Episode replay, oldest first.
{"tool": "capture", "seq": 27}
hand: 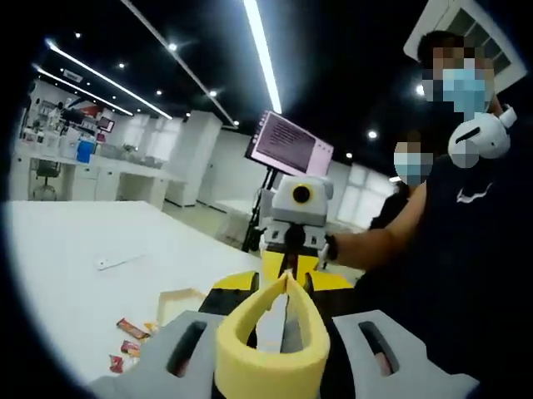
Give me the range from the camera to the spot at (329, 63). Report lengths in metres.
about 1.86 m
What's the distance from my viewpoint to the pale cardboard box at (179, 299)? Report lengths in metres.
about 0.39 m
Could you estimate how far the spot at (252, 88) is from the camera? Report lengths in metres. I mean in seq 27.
about 2.95 m
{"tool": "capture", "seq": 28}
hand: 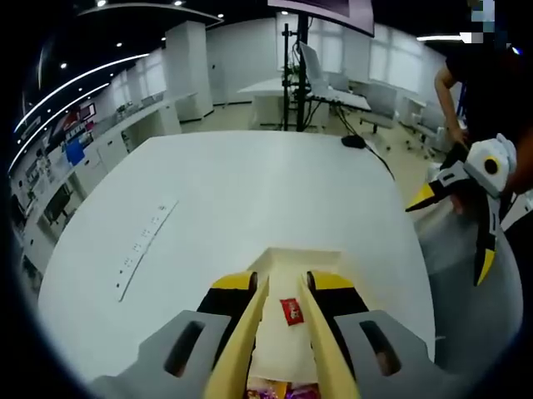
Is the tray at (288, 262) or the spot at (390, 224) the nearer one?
the tray at (288, 262)
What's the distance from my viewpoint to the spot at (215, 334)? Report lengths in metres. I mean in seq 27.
about 0.05 m
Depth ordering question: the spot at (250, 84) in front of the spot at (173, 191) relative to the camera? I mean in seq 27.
yes
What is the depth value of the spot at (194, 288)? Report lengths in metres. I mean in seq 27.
about 0.49 m
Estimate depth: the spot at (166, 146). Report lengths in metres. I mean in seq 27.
about 4.50 m
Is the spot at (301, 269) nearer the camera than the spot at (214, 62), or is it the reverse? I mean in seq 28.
the spot at (301, 269)
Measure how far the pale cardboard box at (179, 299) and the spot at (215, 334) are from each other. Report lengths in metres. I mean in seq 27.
about 0.51 m
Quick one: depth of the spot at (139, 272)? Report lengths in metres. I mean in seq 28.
about 0.25 m
